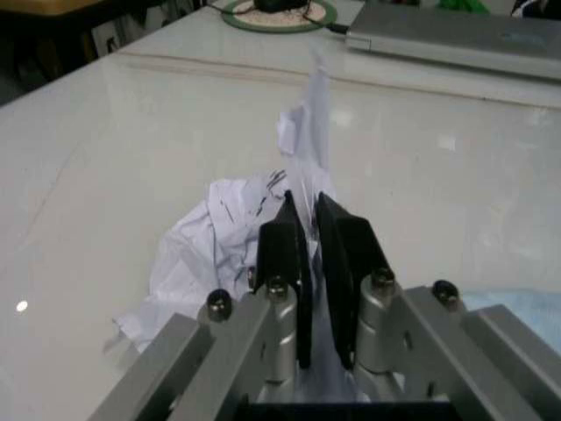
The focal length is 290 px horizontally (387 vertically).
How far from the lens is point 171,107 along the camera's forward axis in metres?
0.298

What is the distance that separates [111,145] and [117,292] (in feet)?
0.458

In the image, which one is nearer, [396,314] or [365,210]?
[396,314]

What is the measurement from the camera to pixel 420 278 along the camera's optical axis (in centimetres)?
16.4

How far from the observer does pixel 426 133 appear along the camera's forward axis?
0.260m

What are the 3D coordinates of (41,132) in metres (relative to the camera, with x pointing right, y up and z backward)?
(-0.232, 0.059, -0.274)

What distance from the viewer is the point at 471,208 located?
0.199m

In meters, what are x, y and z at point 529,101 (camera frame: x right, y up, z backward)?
(0.262, 0.088, -0.296)

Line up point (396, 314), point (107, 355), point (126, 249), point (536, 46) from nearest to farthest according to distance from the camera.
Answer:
point (396, 314)
point (107, 355)
point (126, 249)
point (536, 46)

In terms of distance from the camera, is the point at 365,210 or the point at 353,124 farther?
the point at 353,124

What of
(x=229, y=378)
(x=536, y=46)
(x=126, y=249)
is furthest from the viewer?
(x=536, y=46)

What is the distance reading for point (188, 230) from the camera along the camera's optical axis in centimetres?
16.4

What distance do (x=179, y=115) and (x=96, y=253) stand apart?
14.6 cm

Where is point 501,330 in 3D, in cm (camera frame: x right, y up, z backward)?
(5.6, -2.2, -7.2)

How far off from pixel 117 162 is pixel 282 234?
19.2cm

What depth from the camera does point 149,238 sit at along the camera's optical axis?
18.4 cm

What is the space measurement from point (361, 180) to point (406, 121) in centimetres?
9.3

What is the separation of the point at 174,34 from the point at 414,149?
0.394 metres

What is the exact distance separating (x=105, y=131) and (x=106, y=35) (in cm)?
243.7

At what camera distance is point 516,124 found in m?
0.268

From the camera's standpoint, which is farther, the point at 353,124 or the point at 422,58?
the point at 422,58

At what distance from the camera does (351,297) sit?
9.1 centimetres

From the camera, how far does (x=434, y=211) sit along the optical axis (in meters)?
0.197
